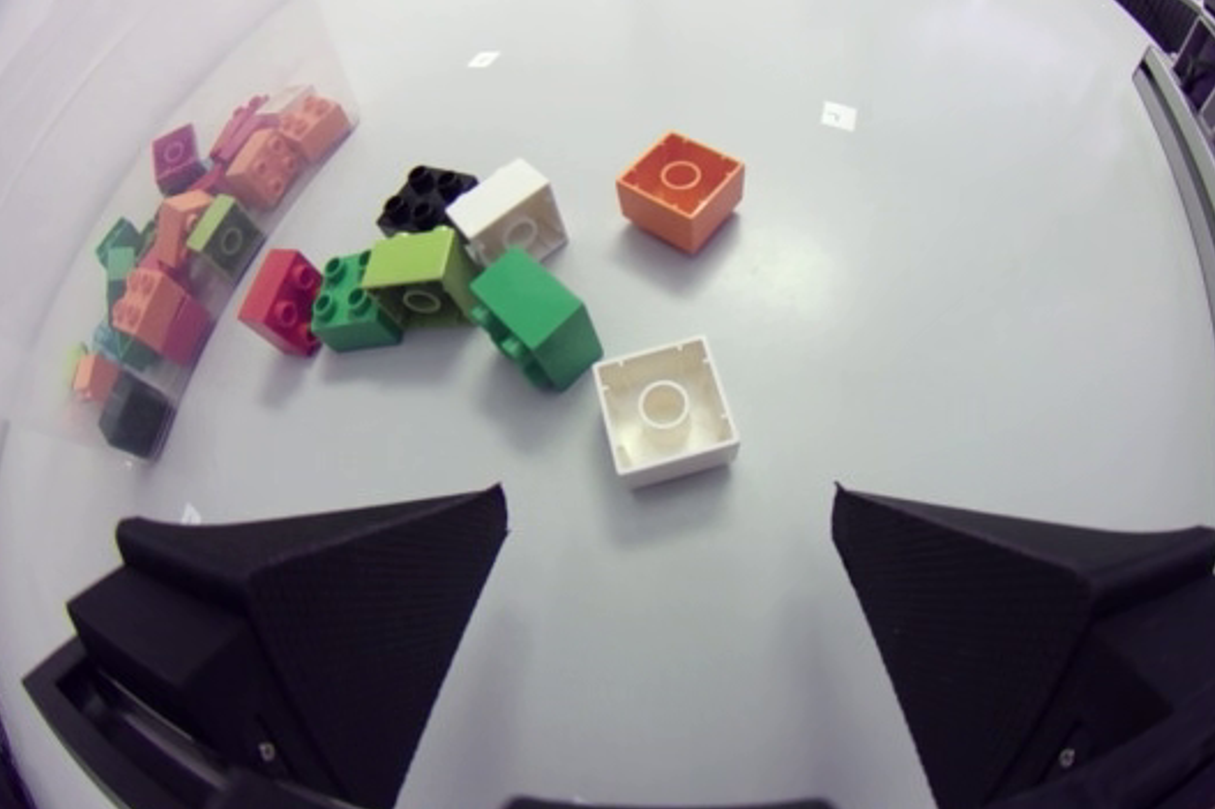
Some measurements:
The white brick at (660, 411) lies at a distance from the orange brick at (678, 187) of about 7 cm.
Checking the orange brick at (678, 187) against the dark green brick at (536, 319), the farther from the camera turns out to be the orange brick.
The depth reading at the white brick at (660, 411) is 14 cm.
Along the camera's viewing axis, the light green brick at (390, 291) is 16 cm out.
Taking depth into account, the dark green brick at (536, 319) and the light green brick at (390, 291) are 6 cm apart.
